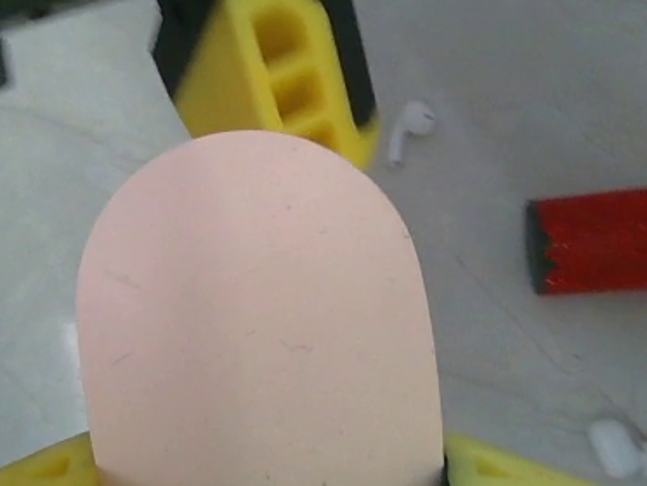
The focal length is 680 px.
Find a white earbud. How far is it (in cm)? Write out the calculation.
Location: (417, 120)
Edges: (389, 149), (430, 107)
Size in the image = sqrt((430 - 389)**2 + (149 - 107)**2) = 59 px
Real size ~ 2.8 cm
Depth = focal length * real size / size in the image = 680 * 2.8 / 59 = 32.3 cm
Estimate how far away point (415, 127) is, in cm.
31.8
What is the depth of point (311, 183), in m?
0.076
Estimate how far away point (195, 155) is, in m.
0.076
